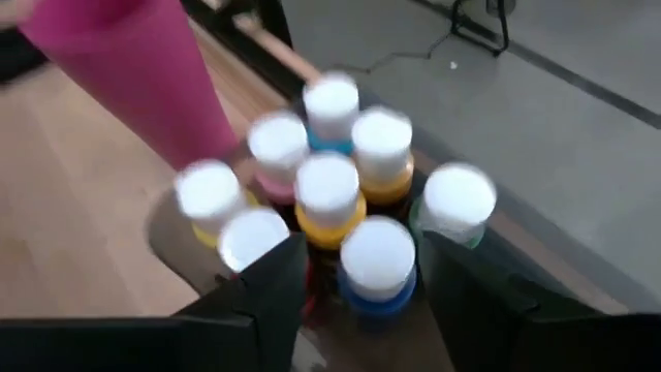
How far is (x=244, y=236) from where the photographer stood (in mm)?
130

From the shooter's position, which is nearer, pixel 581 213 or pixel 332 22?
pixel 581 213

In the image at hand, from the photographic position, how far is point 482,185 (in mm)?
130

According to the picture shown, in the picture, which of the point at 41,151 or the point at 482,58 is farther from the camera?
the point at 482,58

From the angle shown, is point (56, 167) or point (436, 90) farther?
point (436, 90)

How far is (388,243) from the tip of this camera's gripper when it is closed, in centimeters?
1.7

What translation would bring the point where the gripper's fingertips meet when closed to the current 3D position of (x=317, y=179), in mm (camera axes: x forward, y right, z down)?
(30, -19, -22)

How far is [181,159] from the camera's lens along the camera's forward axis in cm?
25.3

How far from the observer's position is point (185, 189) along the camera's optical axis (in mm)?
142

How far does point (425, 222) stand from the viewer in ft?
0.45

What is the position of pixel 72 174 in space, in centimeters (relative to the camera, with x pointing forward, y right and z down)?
(28.3, -22.7, -1.2)

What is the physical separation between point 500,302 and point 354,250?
6.6cm

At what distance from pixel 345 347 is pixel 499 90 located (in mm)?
1509

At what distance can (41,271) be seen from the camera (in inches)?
9.46

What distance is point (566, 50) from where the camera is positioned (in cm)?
153.1

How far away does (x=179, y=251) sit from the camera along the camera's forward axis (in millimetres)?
161

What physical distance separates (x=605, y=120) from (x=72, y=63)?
1.68 metres

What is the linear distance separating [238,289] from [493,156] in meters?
1.36

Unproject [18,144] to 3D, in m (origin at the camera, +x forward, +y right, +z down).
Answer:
(0.306, -0.295, -0.040)

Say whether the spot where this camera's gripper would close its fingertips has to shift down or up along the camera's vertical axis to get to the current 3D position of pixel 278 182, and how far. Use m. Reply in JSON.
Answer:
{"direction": "up", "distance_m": 0.021}

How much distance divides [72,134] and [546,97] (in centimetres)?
160.4

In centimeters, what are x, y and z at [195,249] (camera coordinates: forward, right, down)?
(16.4, -7.0, 3.0)

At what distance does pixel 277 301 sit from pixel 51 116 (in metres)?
0.38

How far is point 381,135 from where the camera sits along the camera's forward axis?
0.15m

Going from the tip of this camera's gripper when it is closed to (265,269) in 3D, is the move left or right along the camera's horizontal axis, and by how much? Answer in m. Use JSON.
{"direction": "left", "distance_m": 0.027}

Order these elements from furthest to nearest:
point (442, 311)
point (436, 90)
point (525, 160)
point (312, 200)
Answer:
point (436, 90) → point (525, 160) → point (312, 200) → point (442, 311)

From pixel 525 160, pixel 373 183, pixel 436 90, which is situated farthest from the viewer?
pixel 436 90
